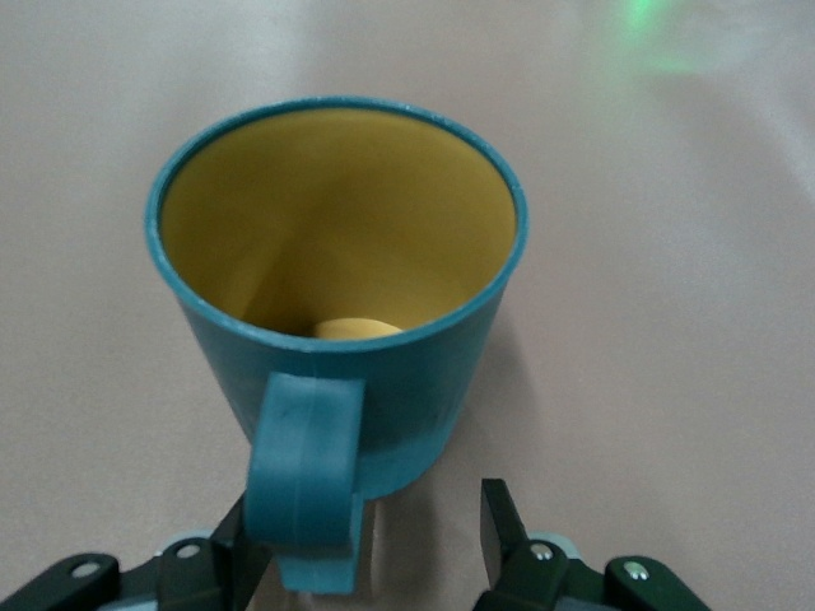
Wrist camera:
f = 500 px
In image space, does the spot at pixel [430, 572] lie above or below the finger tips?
below
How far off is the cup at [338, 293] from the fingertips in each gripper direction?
left by 1.7 centimetres, then up by 6.7 centimetres, then forward by 2.6 centimetres
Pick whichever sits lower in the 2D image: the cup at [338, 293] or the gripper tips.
the gripper tips
